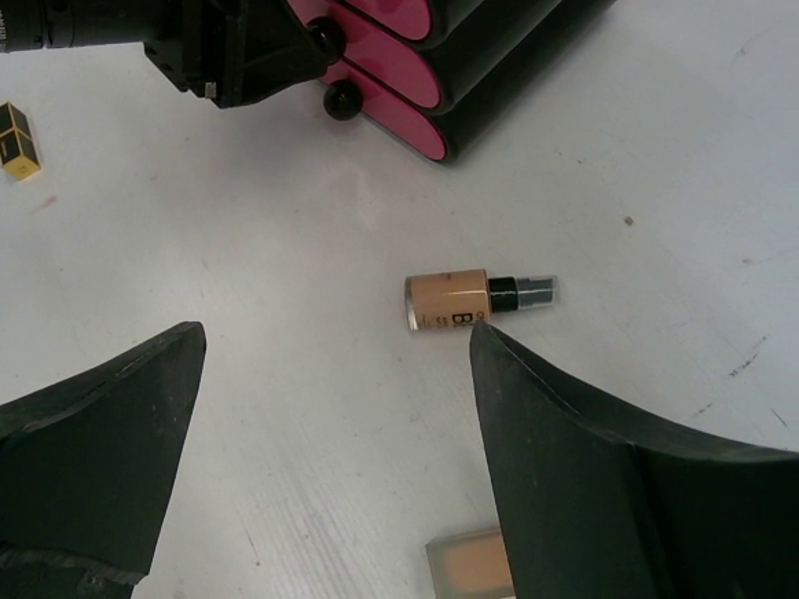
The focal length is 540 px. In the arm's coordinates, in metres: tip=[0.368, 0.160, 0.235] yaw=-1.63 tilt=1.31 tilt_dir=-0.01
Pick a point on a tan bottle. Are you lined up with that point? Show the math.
Tan bottle: at (451, 300)
Going straight down, the gripper lands at: (411, 437)
Offset right in the image ≈ 0.031 m
Offset up in the image ≈ 0.078 m
Image right, in the arm's axes = (cos(yaw), sin(yaw)) = (cos(-1.63), sin(-1.63)) = (-0.059, -0.998)
Image up, in the arm's axes = (-sin(yaw), cos(yaw)) = (0.998, -0.059)
Move = offset right · image right + offset up · image up = 0.031 · (-0.059, -0.998) + 0.078 · (0.998, -0.059) = (0.076, -0.036) m
Goal = tip + move = (0.368, 0.160) + (0.076, -0.036) = (0.444, 0.124) m
Length of the move = √(0.076² + (-0.036)²) = 0.084 m
Lined up (within 0.02 m)? 0.084 ≥ 0.02, so no
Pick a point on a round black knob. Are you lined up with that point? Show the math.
Round black knob: at (341, 100)
Going straight down, the gripper lands at: (411, 437)
Offset right in the image ≈ -0.038 m
Offset up in the image ≈ 0.238 m
Image right, in the arm's axes = (cos(yaw), sin(yaw)) = (cos(-1.63), sin(-1.63)) = (-0.059, -0.998)
Image up, in the arm's axes = (-sin(yaw), cos(yaw)) = (0.998, -0.059)
Move = offset right · image right + offset up · image up = -0.038 · (-0.059, -0.998) + 0.238 · (0.998, -0.059) = (0.240, 0.024) m
Goal = tip + move = (0.368, 0.160) + (0.240, 0.024) = (0.608, 0.184) m
Length of the move = √(0.240² + 0.024²) = 0.241 m
Lined up (within 0.02 m)? 0.241 ≥ 0.02, so no
